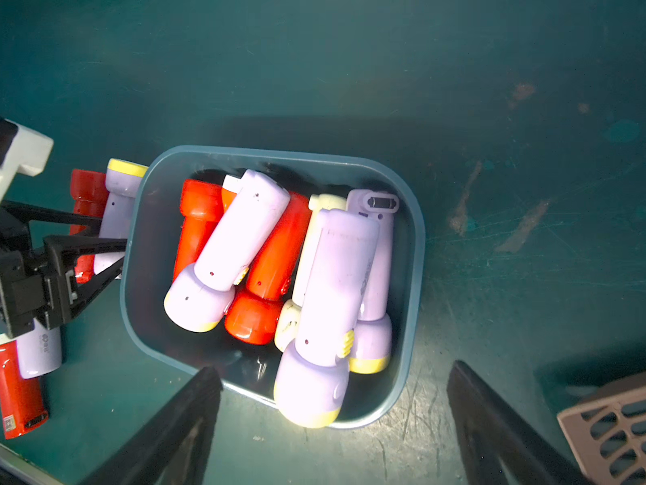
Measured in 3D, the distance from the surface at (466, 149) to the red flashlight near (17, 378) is 0.546 m.
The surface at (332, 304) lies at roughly 0.164 m from the camera.
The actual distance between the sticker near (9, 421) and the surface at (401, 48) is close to 0.573 m.
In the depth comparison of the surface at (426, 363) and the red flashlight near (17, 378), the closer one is the surface at (426, 363).
